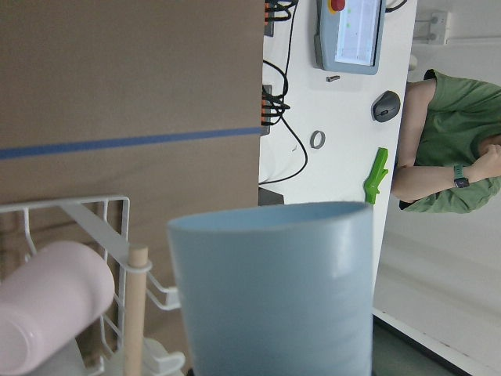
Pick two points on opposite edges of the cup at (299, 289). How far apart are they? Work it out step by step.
Real size ≈ 5.5 cm
Edge pixels: (178, 289), (371, 289)
Apparent size = 371 - 178 = 193 px
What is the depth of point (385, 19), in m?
0.903
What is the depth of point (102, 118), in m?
0.388
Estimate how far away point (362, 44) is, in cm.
80.9
